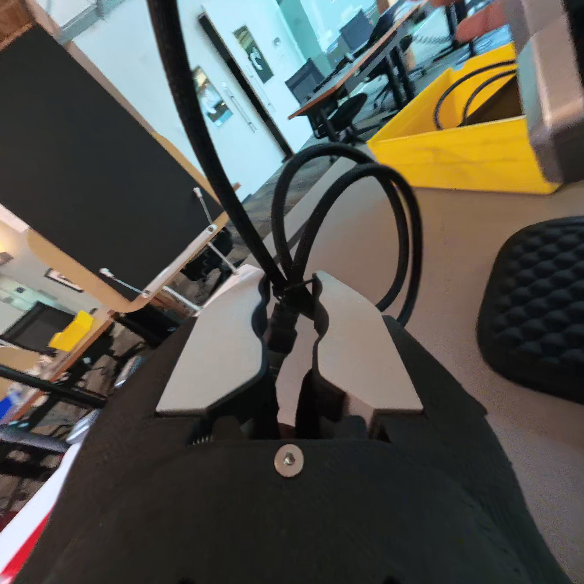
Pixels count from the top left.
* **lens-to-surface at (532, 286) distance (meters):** 0.220
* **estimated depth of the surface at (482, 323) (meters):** 0.227
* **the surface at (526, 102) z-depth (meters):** 0.083
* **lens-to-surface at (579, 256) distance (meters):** 0.214
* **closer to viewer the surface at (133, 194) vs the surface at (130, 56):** surface at (133, 194)
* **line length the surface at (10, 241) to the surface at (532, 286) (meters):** 7.522
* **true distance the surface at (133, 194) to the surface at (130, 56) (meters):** 4.750
